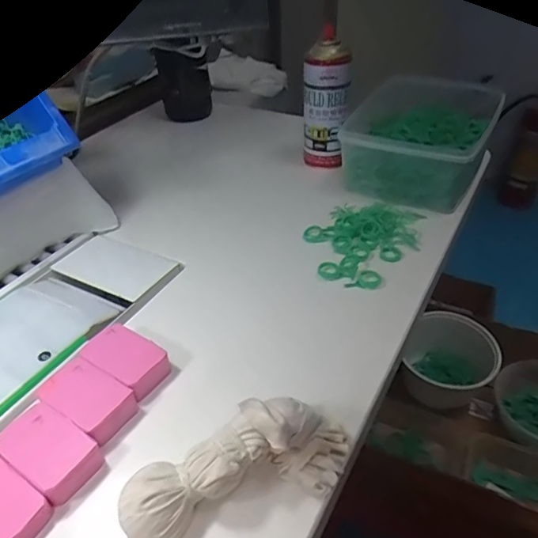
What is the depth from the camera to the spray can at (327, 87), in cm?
68.9
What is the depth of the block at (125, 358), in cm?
43.3
